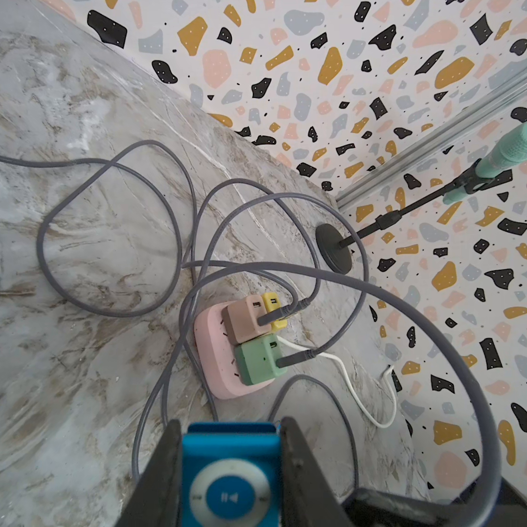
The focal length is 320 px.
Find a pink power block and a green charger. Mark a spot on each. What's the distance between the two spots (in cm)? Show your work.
Pink power block: at (212, 344), depth: about 33.5 cm
Green charger: at (256, 354), depth: about 32.9 cm
Gap in the image plane: about 4.6 cm
Depth gap = 33.5 - 32.9 = 0.6 cm
Straight-line distance = sqrt(gap in the image plane^2 + depth gap^2) = sqrt(4.6^2 + 0.6^2) = 4.6 cm
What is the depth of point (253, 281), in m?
0.473
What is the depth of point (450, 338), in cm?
63.7
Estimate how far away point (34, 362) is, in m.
0.247
